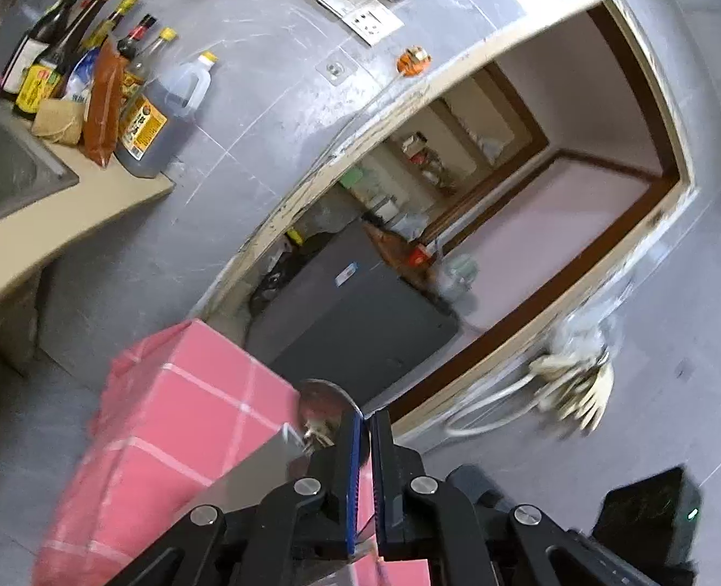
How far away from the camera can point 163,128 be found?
450mm

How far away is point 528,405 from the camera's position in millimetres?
797

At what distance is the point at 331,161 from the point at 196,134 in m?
0.28

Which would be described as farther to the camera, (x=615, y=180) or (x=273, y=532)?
(x=615, y=180)

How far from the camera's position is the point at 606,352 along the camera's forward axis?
712 millimetres

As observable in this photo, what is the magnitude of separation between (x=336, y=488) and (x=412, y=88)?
680mm

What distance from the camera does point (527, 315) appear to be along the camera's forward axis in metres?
0.93

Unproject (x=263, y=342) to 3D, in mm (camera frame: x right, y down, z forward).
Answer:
(-429, 214, 1424)

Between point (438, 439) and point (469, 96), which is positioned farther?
point (469, 96)

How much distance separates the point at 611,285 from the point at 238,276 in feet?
3.39

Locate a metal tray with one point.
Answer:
(262, 467)

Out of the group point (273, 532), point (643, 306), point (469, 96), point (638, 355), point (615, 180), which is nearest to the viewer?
point (273, 532)

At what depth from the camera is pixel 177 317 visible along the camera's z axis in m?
0.72

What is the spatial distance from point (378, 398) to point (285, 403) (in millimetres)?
1073

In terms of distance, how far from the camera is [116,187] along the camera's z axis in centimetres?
41.8

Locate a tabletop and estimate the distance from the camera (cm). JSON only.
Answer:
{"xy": [191, 391], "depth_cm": 31.1}

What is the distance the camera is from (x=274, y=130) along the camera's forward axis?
0.57 meters

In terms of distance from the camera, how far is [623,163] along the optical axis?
46.49 inches

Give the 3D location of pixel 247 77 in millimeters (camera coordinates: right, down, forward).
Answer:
(-211, -416, 513)
